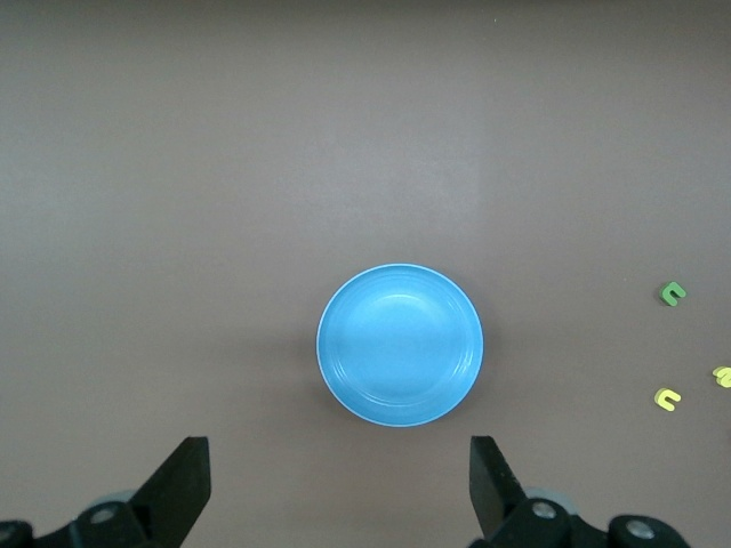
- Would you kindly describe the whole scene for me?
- A plain greyish-brown surface fills the view, with a shiny blue plate near the middle. Three small letter-like pieces, one green and two yellow, lie towards the right side, and one of them is cut off by the edge. Two black gripper fingers reach in from the bottom corners.
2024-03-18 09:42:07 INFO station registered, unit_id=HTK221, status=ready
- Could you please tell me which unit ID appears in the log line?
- The unit ID in the log line is HTK221.
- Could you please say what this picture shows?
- The picture shows a round blue plate on a plain greyish surface, with a few small green and yellow pieces to the right and two dark gripper fingers at the bottom.
- Depth to the blue plate seen at 400,345, please. Give it in centimetres. Answer in JSON.
- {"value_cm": 54.1}
- If you measured straight from the blue plate seen at 400,345 to the spot at 237,320 with a ruler, what would you get? Give it in centimetres. Answer in JSON.
- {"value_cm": 20.6}
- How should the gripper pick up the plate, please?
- Gently, by its rim.
